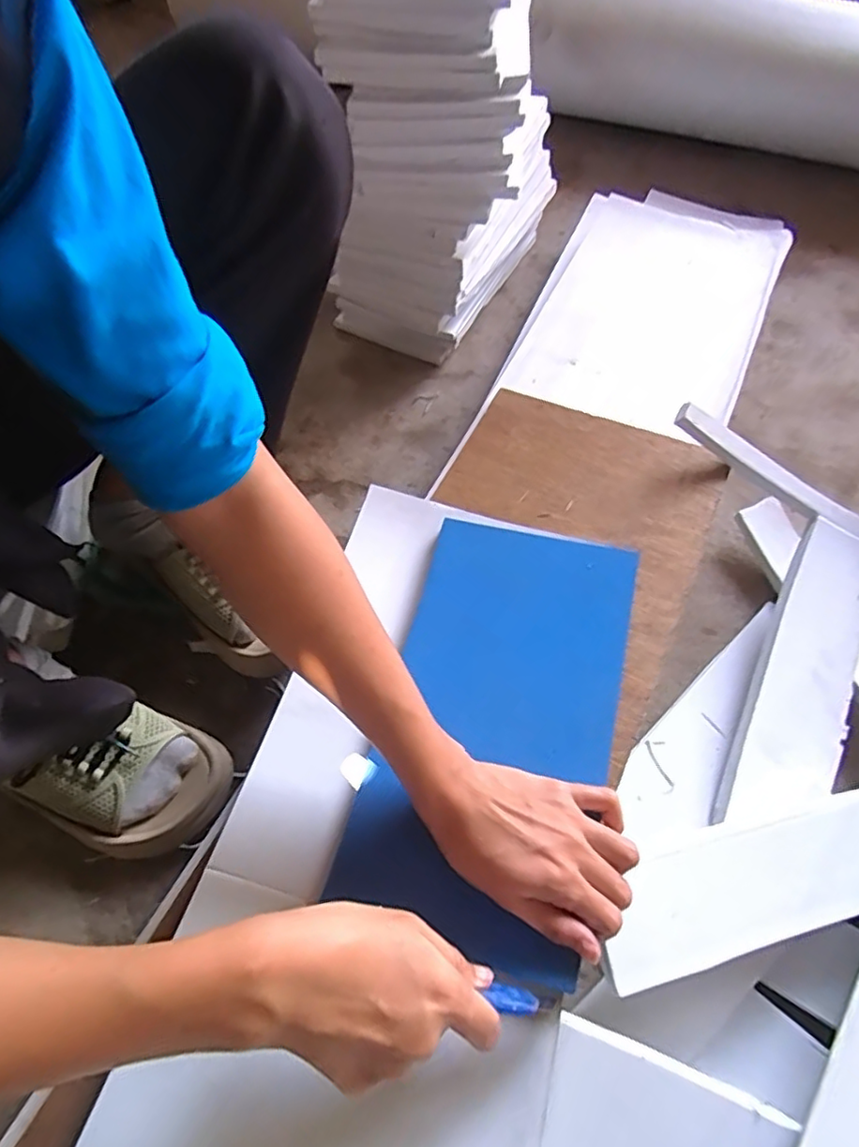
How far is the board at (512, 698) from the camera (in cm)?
40.6
